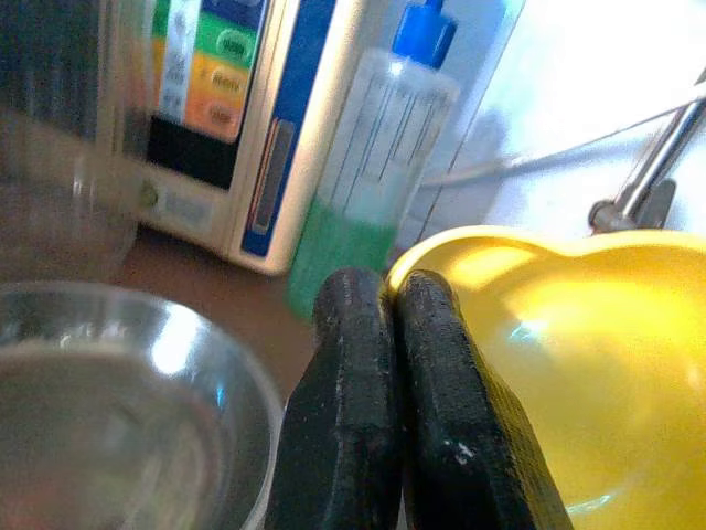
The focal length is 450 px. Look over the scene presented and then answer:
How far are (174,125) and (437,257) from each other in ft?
0.71

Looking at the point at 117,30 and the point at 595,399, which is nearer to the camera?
the point at 595,399

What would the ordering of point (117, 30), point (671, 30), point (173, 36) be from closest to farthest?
point (117, 30)
point (173, 36)
point (671, 30)

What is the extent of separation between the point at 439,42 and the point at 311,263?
15.0 centimetres

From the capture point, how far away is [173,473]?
0.18m

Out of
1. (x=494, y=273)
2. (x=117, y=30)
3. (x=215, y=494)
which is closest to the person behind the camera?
(x=494, y=273)

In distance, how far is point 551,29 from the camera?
388mm

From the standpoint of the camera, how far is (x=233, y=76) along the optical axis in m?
0.25

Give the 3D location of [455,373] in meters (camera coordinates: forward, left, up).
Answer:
(0.063, -0.014, -0.015)

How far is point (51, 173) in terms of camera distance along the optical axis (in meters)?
0.23

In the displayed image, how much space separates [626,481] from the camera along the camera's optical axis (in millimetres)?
144

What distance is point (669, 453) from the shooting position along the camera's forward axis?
0.14 m

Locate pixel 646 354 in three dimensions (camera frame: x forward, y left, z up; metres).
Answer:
(0.136, -0.090, -0.027)

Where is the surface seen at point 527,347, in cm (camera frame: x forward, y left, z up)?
(14.0, -5.4, -2.5)

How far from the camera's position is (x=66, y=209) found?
24.7 centimetres

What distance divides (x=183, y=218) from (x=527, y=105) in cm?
32.3

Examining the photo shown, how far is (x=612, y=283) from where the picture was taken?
126mm

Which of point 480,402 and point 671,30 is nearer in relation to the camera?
point 480,402

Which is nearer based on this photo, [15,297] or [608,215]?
[15,297]

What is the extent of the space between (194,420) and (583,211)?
0.41m

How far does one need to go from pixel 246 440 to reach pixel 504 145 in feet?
1.19

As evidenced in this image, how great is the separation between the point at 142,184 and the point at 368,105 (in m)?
0.15

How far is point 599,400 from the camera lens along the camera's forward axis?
14.3cm
